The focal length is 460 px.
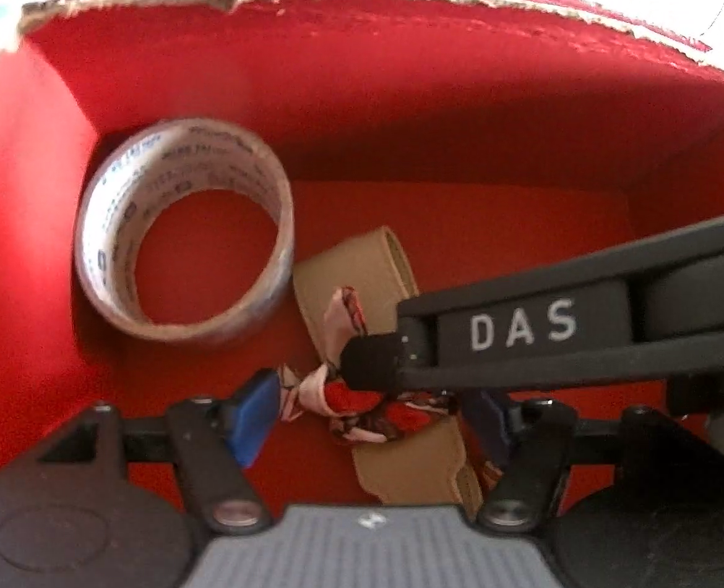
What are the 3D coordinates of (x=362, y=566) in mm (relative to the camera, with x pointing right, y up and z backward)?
(0, -34, -51)

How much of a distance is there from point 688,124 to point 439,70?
0.417ft

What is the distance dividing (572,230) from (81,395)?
0.248m

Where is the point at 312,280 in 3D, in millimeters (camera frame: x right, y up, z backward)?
(-19, 5, -180)

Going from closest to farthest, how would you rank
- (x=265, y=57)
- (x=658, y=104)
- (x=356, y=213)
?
(x=265, y=57)
(x=658, y=104)
(x=356, y=213)

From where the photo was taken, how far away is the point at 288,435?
194mm

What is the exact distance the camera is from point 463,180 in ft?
0.747

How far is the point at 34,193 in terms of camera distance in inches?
4.33

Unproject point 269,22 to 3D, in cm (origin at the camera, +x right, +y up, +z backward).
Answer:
(-2.6, 7.4, -11.0)

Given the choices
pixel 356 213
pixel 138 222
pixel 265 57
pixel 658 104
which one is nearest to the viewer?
pixel 265 57

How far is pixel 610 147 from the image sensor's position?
0.190m

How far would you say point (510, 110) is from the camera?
0.535 feet

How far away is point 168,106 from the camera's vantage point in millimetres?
145

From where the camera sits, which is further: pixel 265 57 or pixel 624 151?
pixel 624 151

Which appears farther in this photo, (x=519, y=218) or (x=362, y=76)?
(x=519, y=218)

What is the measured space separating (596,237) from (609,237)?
0.011 meters

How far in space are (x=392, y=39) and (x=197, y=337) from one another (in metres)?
0.112

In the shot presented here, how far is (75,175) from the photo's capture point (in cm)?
13.8

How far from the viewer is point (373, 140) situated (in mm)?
184

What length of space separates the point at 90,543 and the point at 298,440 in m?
0.151

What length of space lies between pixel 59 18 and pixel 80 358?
11.3 centimetres

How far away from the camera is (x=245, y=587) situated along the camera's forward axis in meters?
0.046
